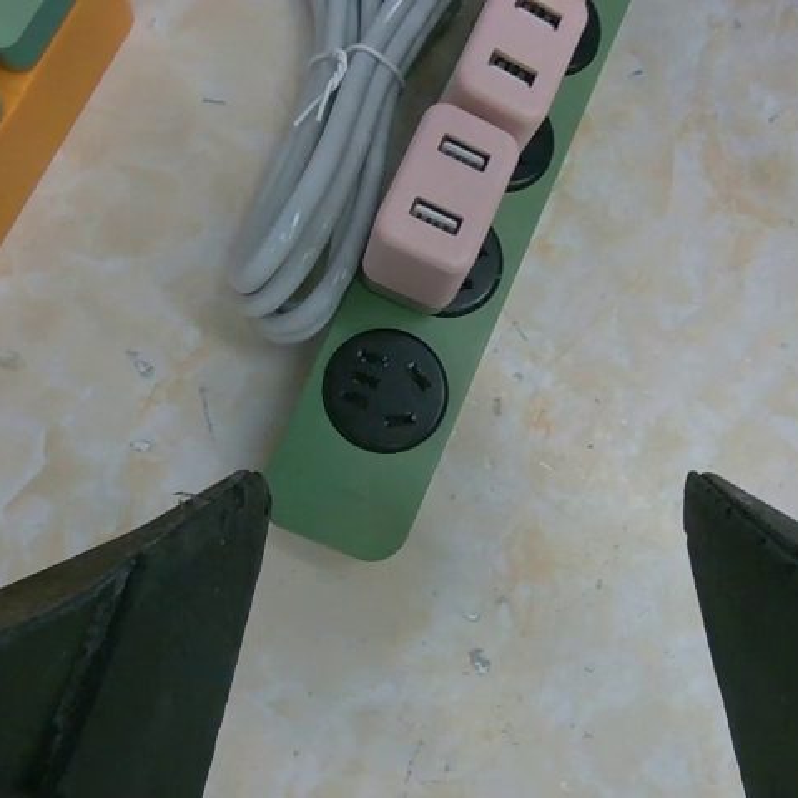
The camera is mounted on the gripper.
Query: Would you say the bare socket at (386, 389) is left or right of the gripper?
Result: left
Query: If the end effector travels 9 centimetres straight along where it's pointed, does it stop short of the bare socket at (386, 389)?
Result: no
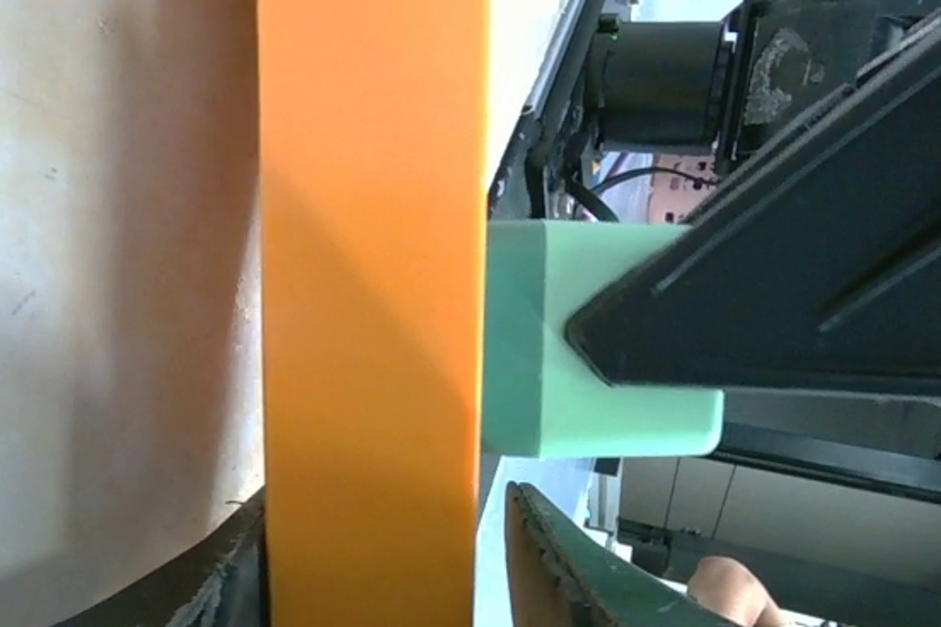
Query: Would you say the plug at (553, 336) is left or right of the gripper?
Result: right
